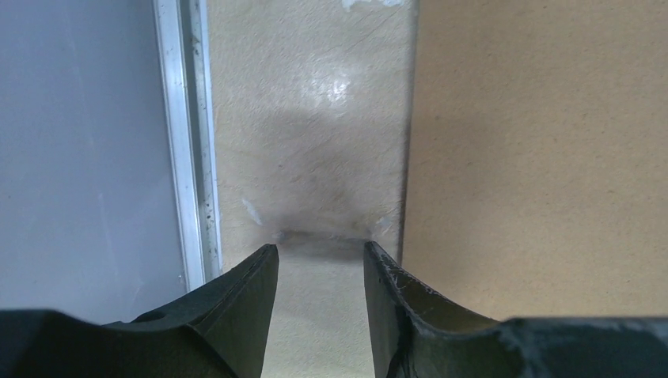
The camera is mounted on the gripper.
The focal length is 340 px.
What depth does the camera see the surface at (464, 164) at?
0.133 m.
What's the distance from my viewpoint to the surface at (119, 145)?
0.151 m.
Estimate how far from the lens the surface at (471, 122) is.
0.127 m.
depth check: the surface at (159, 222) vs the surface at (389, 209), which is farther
The surface at (159, 222).
